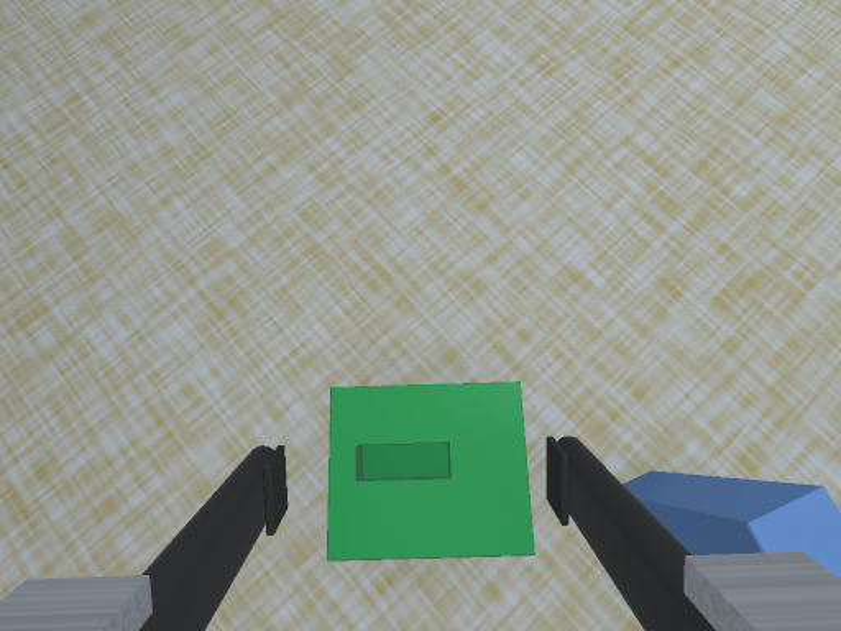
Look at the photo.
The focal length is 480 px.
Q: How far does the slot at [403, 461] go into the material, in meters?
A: 0.02 m
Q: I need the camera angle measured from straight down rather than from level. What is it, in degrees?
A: 16 degrees
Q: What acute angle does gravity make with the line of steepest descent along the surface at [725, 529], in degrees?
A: 0 degrees
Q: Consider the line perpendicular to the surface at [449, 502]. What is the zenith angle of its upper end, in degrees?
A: 0 degrees
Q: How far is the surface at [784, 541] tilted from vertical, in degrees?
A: 90 degrees
